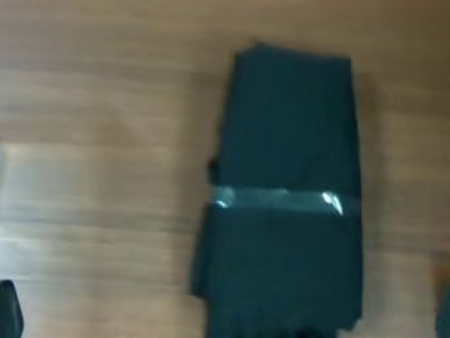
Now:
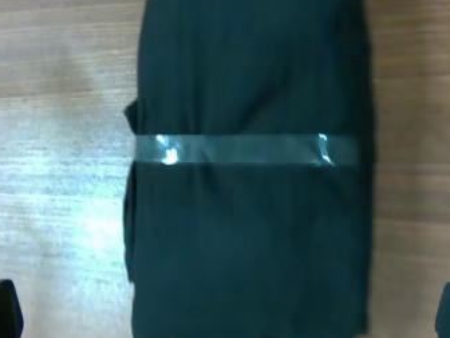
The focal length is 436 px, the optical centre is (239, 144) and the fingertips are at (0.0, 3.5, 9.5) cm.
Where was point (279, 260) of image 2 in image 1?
[313, 273]
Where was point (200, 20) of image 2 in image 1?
[267, 116]
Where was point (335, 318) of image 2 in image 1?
[343, 311]
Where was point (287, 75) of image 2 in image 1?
[319, 155]
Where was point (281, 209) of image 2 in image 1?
[315, 240]
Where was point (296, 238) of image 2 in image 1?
[324, 258]
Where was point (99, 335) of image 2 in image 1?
out of view
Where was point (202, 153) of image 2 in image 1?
[265, 200]
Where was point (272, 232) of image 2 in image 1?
[309, 255]
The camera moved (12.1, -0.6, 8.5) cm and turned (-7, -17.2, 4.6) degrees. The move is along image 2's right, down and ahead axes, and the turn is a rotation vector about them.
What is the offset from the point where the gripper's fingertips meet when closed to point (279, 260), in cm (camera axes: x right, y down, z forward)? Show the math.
Same point in image 1: (313, 273)
Lens distortion: small
With the camera's turn undone = (313, 273) rotated by (7, 17.2, -4.6) degrees = (464, 215)
Parallax in x = 464 - 279 = 185 px
Pixels from centre = 464 - 239 = 225 px
Depth = (focal length · move right - pixels from centre · move ahead) / parallax = (436 · 12.1 - 225 · 8.5) / 185 = (5275.6 - 1912.5) / 185 = 3363.1 / 185 = 18.2 cm
Right of the camera = (x - centre x) · depth / focal length = (279 - 239) · 18.2 / 436 = 1.7 cm
Down from the camera = (y - centre y) · depth / focal length = (260 - 144) · 18.2 / 436 = 4.8 cm
Offset = (right, down, depth) - fingertips = (1.7, 4.8, 18.2) - (0.0, 3.5, 9.5) = (1.7, 1.3, 8.7) cm
Would closing now pinch that exact spot? no
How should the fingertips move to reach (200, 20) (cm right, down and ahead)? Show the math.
Same point in image 1: (267, 116)
Lens distortion: small
With the camera's turn undone = (267, 116) rotated by (7, 17.2, -4.6) degrees = (402, 50)
Parallax in x = 402 - 200 = 202 px
Pixels from centre = 402 - 239 = 163 px
Depth = (focal length · move right - pixels from centre · move ahead) / parallax = (436 · 12.1 - 163 · 8.5) / 202 = (5275.6 - 1385.5) / 202 = 3890.1 / 202 = 19.3 cm
Right of the camera = (x - centre x) · depth / focal length = (200 - 239) · 19.3 / 436 = -1.7 cm
Down from the camera = (y - centre y) · depth / focal length = (20 - 144) · 19.3 / 436 = -5.5 cm
Offset = (right, down, depth) - fingertips = (-1.7, -5.5, 19.3) - (0.0, 3.5, 9.5) = (-1.7, -9.0, 9.8) cm
Would closing now pinch that exact spot? no
